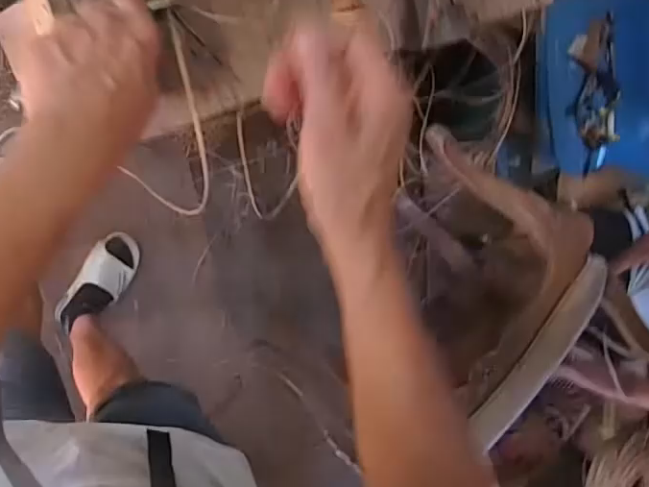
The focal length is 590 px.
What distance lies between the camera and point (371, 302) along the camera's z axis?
13.22 inches

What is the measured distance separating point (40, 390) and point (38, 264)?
45.8cm

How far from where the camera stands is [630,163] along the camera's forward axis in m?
1.68

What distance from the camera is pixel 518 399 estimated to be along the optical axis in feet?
3.29

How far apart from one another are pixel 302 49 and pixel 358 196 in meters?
0.08

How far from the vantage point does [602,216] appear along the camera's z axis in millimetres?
1464

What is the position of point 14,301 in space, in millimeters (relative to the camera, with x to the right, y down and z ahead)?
(-141, 27, 244)

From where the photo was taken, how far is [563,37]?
1.40 meters

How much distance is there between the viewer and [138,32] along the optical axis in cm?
31.8

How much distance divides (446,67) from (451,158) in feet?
1.91

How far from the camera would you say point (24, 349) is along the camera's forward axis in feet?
2.11

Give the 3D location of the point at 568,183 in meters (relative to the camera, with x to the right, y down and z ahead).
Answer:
(0.844, -0.199, 1.890)

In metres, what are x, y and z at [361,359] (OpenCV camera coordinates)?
(0.024, 0.072, 0.367)

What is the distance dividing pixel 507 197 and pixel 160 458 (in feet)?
2.48

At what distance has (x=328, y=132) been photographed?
300 millimetres

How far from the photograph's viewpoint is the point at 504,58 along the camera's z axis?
1156mm
